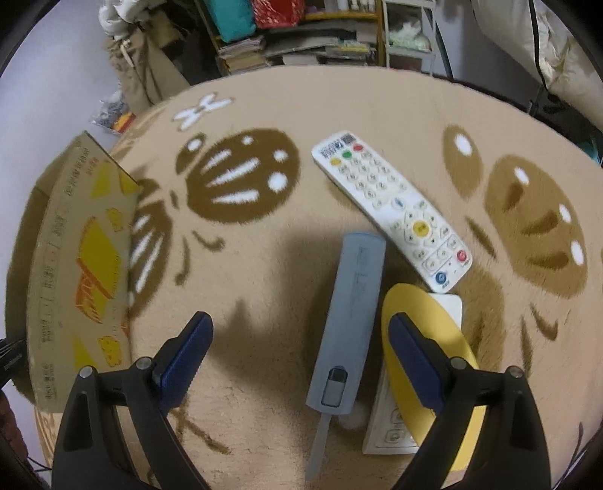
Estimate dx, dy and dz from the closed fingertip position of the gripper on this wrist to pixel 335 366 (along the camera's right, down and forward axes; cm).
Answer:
(1.8, 2.6, -1.6)

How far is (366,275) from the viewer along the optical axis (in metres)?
0.128

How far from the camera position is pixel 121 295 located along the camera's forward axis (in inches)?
6.64

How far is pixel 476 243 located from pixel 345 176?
0.112m

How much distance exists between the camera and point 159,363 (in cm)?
6.6

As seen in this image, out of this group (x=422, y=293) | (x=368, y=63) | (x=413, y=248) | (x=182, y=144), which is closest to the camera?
(x=422, y=293)

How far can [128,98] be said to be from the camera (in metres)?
0.660

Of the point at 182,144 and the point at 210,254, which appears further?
the point at 182,144

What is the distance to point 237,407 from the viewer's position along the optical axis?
0.128 m

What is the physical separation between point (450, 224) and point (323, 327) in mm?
118

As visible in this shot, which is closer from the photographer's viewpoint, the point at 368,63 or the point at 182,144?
the point at 182,144

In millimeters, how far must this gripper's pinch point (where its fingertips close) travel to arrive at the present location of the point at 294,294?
25

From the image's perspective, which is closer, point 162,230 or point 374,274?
point 374,274

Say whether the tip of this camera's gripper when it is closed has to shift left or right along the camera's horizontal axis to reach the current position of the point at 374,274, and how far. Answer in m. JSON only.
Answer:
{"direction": "right", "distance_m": 0.042}

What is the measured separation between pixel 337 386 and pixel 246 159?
19.8 centimetres

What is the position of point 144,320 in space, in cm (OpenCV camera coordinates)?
(-13.7, 6.2, 16.5)

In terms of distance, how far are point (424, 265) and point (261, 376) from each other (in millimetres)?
126

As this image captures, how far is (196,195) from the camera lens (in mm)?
201

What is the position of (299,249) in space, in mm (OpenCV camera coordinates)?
(0, -1, 164)

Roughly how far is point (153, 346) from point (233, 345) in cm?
8.0

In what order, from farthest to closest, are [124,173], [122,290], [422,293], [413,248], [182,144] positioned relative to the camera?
[182,144] → [124,173] → [122,290] → [413,248] → [422,293]

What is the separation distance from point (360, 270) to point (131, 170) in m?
0.323

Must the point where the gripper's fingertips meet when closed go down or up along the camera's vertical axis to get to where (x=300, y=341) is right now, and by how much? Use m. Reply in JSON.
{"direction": "down", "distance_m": 0.021}

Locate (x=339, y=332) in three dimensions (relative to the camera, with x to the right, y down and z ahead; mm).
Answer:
(21, 44, 119)

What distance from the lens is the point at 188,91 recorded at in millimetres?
349

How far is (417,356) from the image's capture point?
0.076 meters

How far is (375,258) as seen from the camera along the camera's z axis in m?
0.131
